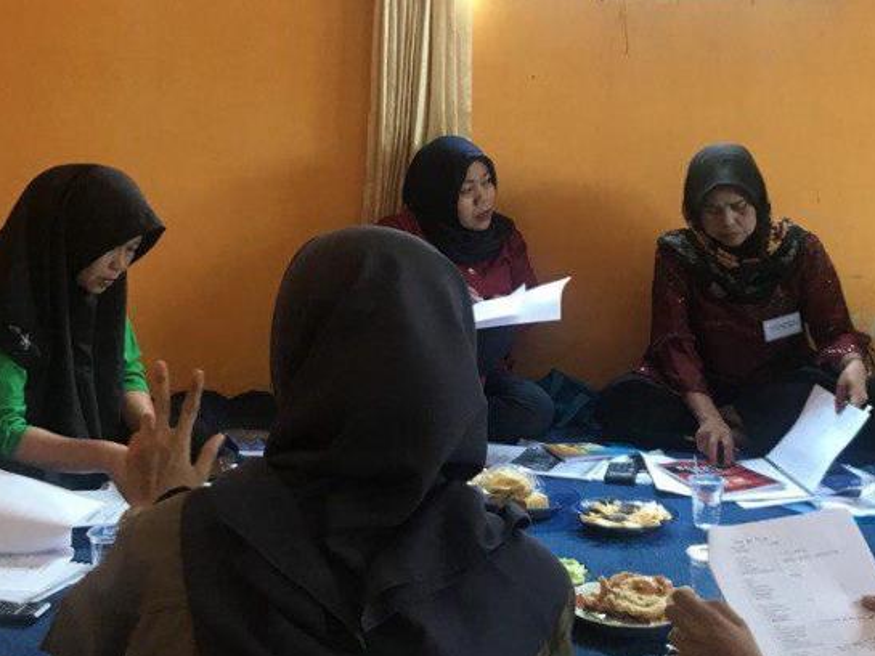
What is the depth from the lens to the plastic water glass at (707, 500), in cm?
315.6
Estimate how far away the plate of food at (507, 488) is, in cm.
314.6
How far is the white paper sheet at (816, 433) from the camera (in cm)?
344.1
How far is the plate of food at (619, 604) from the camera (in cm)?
240.2
